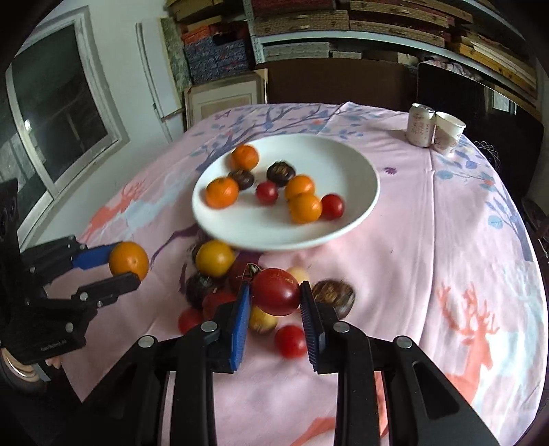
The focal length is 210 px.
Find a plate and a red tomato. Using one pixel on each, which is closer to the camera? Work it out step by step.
Plate: pixel (364, 205), depth ≈ 22.7 cm
Red tomato: pixel (276, 292), depth ≈ 10.9 cm
Comparison: 10.9 < 22.7
Closer to the camera: red tomato
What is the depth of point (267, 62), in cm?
96.2
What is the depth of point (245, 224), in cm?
26.4
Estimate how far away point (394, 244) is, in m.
0.217
